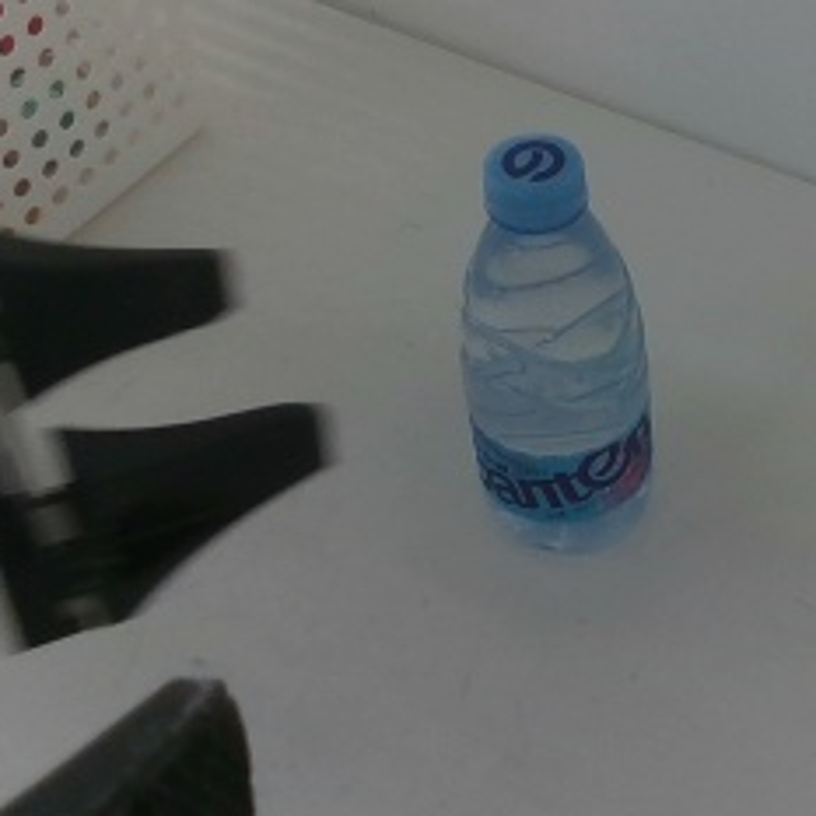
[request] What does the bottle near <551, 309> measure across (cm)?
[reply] ~6.0cm.
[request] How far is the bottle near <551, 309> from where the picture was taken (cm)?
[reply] ~50.1cm.
